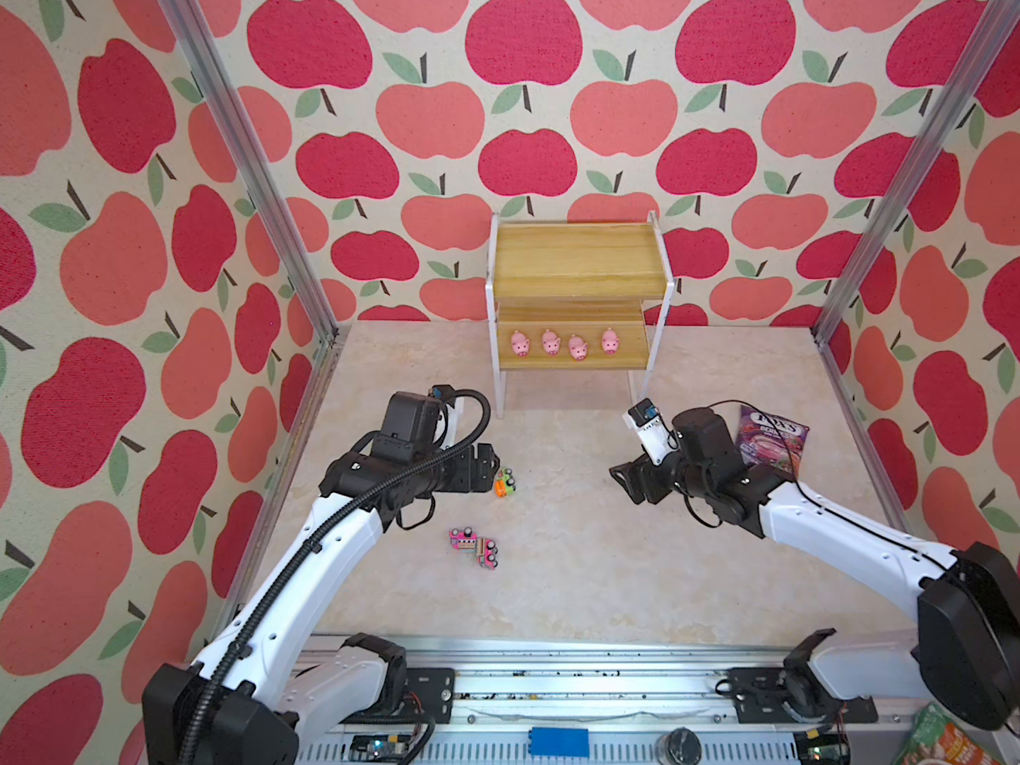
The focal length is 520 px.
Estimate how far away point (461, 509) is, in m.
0.95
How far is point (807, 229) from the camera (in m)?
1.08
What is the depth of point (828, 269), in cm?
114.3
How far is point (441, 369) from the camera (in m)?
1.17
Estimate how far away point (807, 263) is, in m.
1.14
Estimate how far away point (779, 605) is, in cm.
84.0
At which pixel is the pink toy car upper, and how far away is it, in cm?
(465, 540), 88.5 cm
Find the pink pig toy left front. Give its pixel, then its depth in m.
(519, 343), 0.958 m
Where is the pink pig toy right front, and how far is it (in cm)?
(550, 342), 95.9 cm
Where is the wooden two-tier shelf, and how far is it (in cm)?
(582, 294), 82.3 cm
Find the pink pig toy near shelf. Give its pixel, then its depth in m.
(610, 340), 0.963 m
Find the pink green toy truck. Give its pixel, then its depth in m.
(487, 549), 0.874 m
